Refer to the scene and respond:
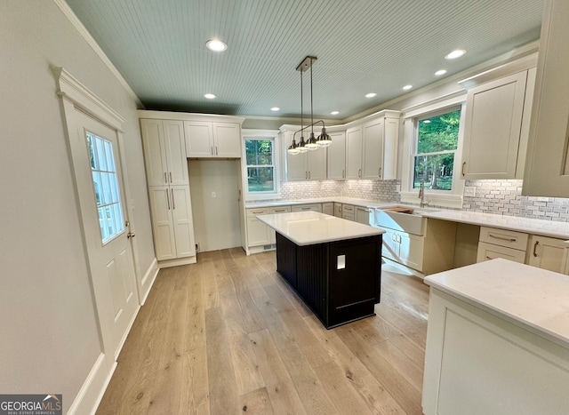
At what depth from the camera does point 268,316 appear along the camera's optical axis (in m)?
2.34

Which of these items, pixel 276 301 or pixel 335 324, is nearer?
pixel 335 324

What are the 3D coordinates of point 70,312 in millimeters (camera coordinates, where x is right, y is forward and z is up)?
(-1251, 1295, -614)

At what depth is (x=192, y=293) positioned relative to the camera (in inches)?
113

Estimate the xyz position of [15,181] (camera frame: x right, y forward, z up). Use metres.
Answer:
(-1.21, 1.00, 0.12)

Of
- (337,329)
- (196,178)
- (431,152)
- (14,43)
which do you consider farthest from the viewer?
(196,178)

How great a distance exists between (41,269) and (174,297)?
74.8 inches

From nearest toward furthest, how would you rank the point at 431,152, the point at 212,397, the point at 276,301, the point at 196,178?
the point at 212,397 < the point at 276,301 < the point at 431,152 < the point at 196,178

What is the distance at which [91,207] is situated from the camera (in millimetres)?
1614

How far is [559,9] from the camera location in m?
0.68

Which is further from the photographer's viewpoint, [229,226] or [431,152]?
[229,226]

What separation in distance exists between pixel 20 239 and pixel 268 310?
203 cm

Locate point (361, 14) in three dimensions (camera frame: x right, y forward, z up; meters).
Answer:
(0.60, 1.72, 1.50)

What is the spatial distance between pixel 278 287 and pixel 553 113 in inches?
110

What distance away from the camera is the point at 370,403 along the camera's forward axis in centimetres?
140

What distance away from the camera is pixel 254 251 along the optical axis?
4.34m

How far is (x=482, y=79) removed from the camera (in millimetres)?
2350

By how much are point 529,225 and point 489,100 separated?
4.34 feet

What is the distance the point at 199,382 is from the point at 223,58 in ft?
9.42

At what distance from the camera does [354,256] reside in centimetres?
211

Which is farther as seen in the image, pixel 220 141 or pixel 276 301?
pixel 220 141

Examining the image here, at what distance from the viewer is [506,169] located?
2.26 metres

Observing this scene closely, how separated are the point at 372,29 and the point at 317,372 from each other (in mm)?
2818
